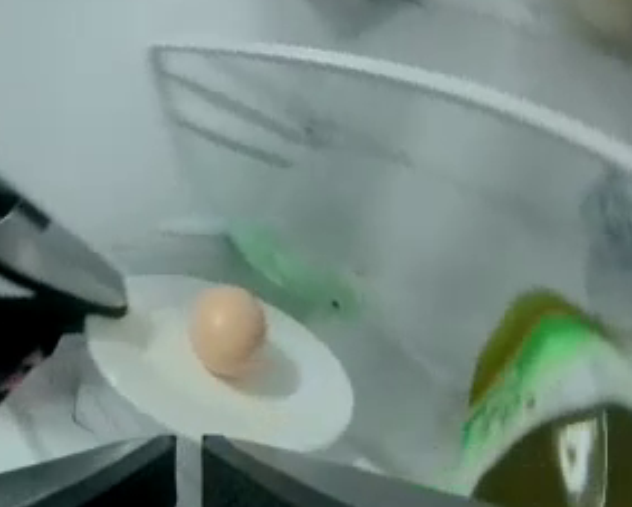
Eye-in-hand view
Okay, pixel (83, 228) versus pixel (300, 70): which one's closer to the camera?
pixel (83, 228)
Okay, pixel (36, 458) versus pixel (266, 135): which one's closer to the camera?
pixel (36, 458)
Okay, pixel (472, 474) versus pixel (88, 233): which one's closer to the camera?
pixel (472, 474)
Can you estimate how far pixel (266, 135) is from pixel (300, 70) in metres? Number only.
0.089
